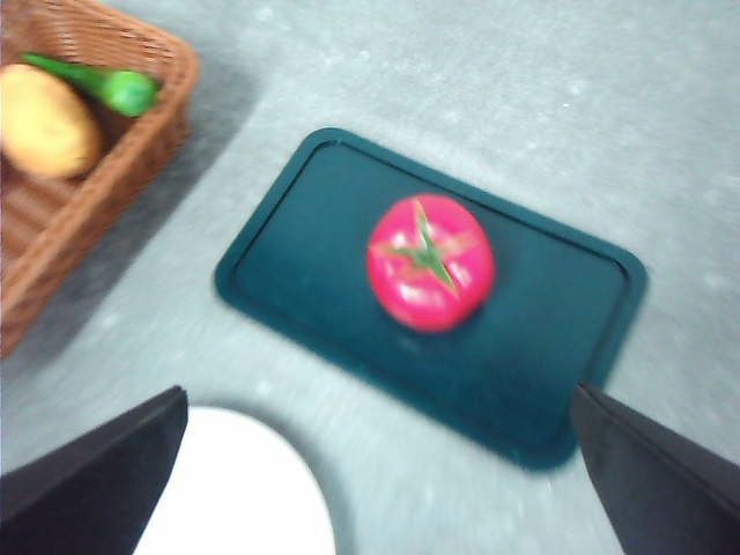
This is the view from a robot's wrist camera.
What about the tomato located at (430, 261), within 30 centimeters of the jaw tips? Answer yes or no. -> yes
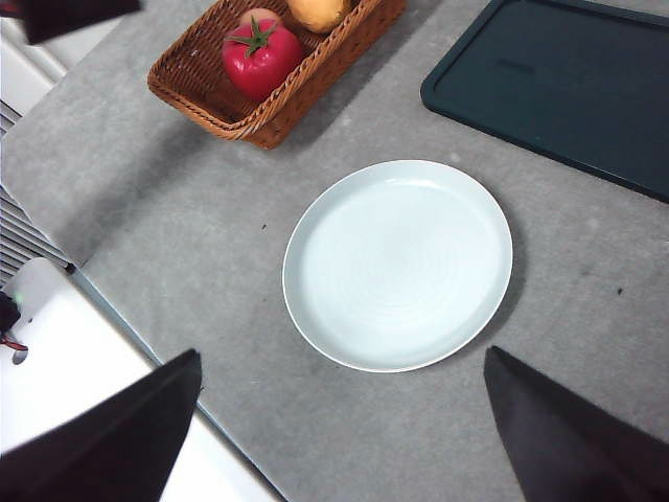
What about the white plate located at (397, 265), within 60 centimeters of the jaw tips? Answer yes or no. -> yes
